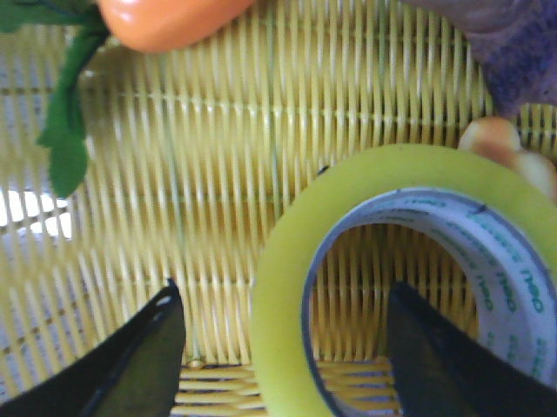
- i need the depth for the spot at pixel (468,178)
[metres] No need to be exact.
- 0.14 m
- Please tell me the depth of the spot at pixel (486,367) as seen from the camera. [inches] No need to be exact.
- 3 in
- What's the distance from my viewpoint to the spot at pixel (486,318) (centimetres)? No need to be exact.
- 17 cm
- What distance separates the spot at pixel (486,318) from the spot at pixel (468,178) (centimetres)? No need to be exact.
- 7 cm
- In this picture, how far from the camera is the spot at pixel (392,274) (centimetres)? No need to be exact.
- 20 cm
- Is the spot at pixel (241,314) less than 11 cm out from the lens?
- No
